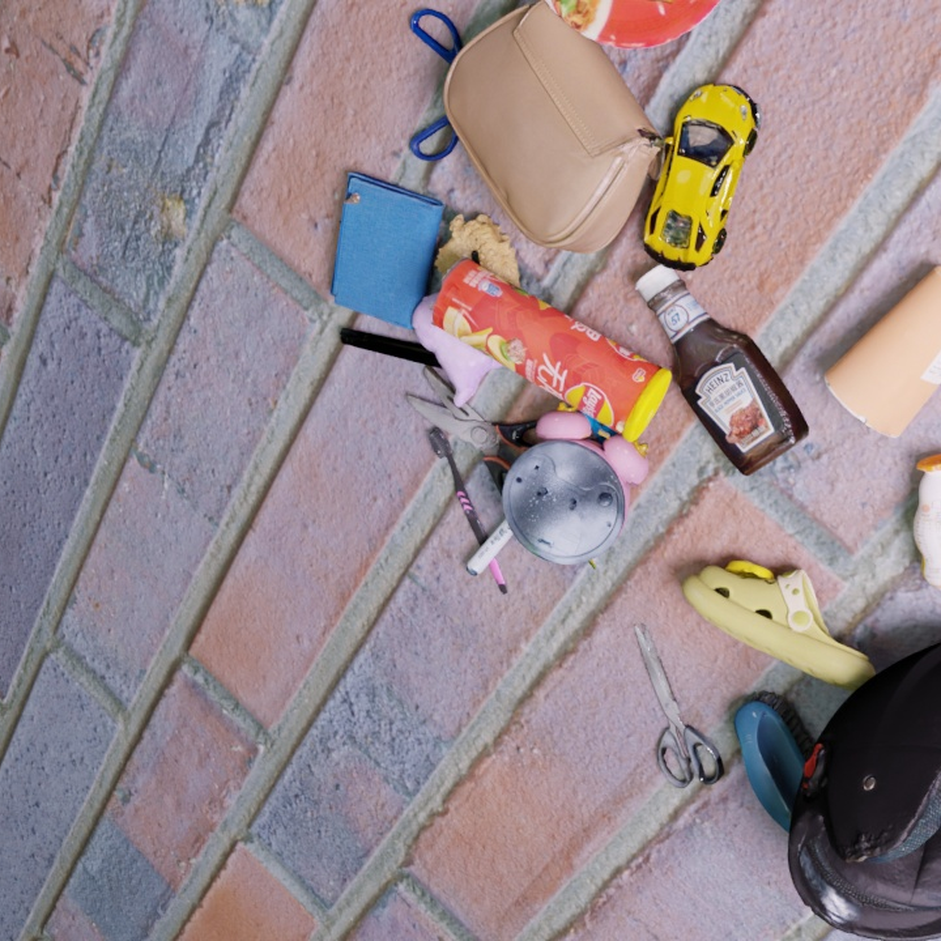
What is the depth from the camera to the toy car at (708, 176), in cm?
100.0
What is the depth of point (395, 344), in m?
1.21
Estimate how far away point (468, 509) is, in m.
1.23
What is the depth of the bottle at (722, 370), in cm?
104.2
